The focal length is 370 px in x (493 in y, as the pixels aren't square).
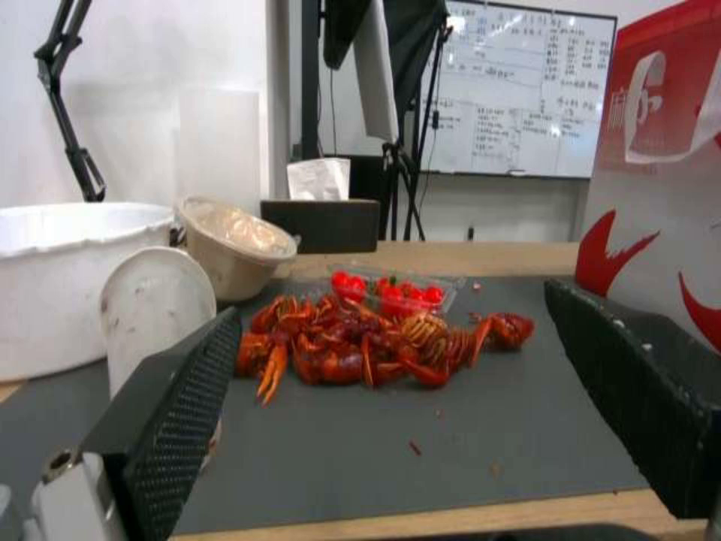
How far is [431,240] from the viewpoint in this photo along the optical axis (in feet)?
9.722

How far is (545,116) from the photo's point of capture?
266.5cm

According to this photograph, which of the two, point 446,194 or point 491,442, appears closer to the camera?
point 491,442

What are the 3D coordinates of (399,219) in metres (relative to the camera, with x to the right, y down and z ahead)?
(0.310, -0.318, 2.859)

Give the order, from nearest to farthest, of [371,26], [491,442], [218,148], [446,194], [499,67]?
[491,442], [218,148], [371,26], [499,67], [446,194]

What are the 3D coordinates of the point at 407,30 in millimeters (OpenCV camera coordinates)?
(171, -649, 1297)

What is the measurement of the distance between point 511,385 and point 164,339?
0.284 meters

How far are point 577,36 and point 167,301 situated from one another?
3.147 metres

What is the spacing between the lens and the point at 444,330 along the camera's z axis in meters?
0.355

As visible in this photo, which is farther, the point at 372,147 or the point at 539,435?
the point at 372,147

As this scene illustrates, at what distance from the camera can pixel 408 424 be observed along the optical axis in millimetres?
281

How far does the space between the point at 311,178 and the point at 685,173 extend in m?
0.577

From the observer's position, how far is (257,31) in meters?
0.722

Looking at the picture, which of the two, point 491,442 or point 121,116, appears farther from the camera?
point 121,116

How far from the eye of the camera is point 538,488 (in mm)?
227

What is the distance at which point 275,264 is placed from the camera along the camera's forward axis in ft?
1.428

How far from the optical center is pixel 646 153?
47.4 centimetres

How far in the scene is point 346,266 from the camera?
0.613 meters

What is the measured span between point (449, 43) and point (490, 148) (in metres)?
0.616

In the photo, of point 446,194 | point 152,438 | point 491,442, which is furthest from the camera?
point 446,194

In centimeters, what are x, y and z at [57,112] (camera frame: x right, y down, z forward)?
(-52.3, -20.9, 62.7)

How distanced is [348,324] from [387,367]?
0.065 metres

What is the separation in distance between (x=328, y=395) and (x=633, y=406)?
0.807 ft
